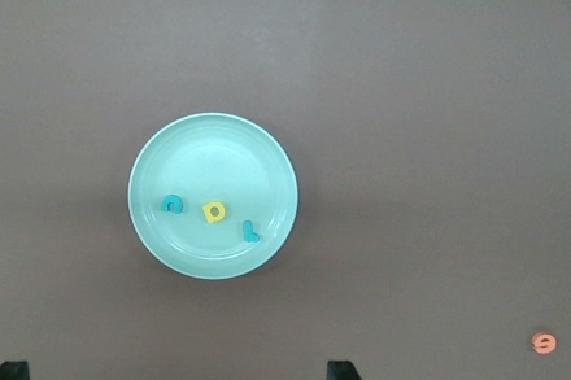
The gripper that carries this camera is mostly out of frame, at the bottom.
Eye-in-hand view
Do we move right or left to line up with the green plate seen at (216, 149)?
Right, no doubt.
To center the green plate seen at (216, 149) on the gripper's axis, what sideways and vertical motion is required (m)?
It's 0.015m right and 0.062m up.
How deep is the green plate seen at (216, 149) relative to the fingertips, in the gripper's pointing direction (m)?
About 0.440m, forward only.
